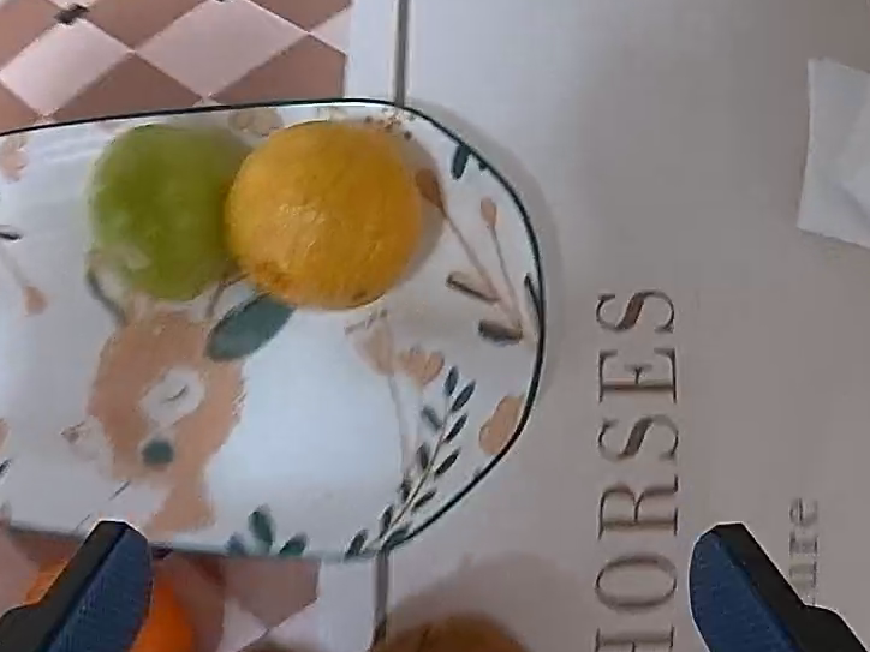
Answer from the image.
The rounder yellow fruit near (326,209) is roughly 6.0 centimeters across.
